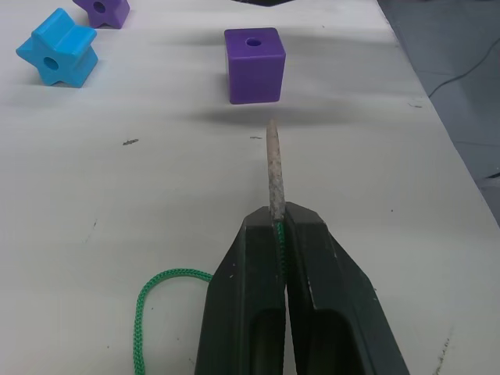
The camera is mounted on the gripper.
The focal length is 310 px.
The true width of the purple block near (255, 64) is 1.1 in.
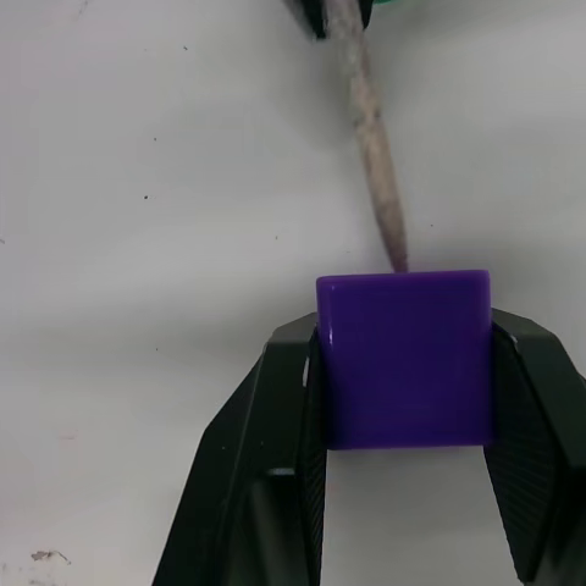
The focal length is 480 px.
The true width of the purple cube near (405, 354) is 1.1 in.
